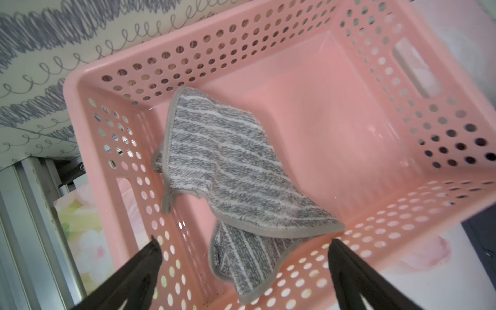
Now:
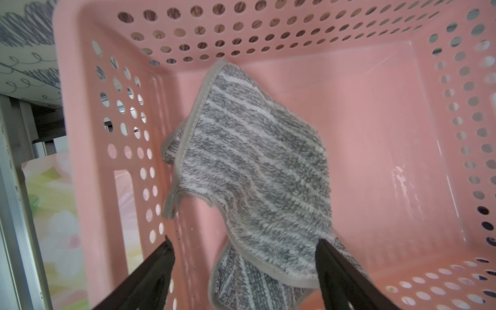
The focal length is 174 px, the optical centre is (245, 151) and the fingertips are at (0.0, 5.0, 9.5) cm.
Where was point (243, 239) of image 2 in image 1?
[219, 207]
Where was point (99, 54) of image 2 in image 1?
[94, 106]
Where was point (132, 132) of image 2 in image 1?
[125, 152]
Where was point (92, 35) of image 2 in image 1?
[88, 95]
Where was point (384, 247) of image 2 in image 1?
[351, 195]
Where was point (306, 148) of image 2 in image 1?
[245, 128]
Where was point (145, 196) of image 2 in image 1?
[143, 196]
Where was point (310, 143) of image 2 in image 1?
[247, 123]
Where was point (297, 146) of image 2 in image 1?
[239, 128]
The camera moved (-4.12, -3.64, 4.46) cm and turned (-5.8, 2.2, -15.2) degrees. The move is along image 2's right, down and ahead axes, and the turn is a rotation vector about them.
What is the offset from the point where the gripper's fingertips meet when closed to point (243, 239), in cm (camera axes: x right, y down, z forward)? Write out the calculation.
Match in image 1: (219, 207)
Lens distortion: small
With the camera's turn undone = (219, 207) rotated by (5.8, -2.2, 15.2) degrees = (202, 179)
Disparity in y = 179 - 239 = -60 px
Pixels from centre = 179 - 151 = 28 px
Depth = (focal length * move down - pixels from centre * move ahead) / disparity = (174 * (-3.64) - 28 * 4.46) / (-60) = (-633.36 - 124.88) / (-60) = -758.24 / (-60) = 12.6 cm
Right of the camera ≈ -0.2 cm
Down from the camera ≈ 5.9 cm
From the fingertips = (right, down, depth) - fingertips = (-0.2, 5.9, 12.6) - (0.0, 5.0, 9.5) = (-0.2, 0.9, 3.1) cm
Between the fingers? no
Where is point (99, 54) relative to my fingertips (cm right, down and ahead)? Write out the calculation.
Match in image 1: (94, 106)
Lens distortion: small, but non-square pixels can throw off triangulation
Depth by eye ≈ 11.0 cm
Right of the camera ≈ -9.2 cm
Down from the camera ≈ -5.8 cm
From the fingertips = (right, down, depth) - fingertips = (-9.2, -5.8, 11.0) - (0.0, 5.0, 9.5) = (-9.2, -10.8, 1.5) cm
Between the fingers? no
